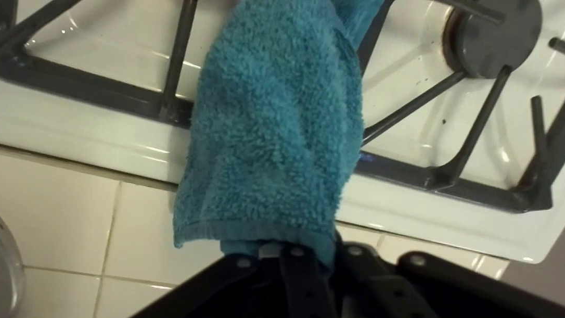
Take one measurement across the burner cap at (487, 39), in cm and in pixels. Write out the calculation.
True span ≈ 6.8 cm
Opposite edges: (447, 39), (537, 39)
Apparent span = 537 - 447 = 90 px
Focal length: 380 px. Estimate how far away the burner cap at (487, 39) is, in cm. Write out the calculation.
Distance from the camera = focal length * true span / apparent span = 380 * 6.8 / 90 = 28.7 cm
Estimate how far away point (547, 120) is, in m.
0.334
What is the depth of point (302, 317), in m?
0.089
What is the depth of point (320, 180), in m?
0.136
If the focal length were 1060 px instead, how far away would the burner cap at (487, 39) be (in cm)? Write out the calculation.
Distance from the camera = focal length * true span / apparent span = 1060 * 6.8 / 90 = 80.1 cm
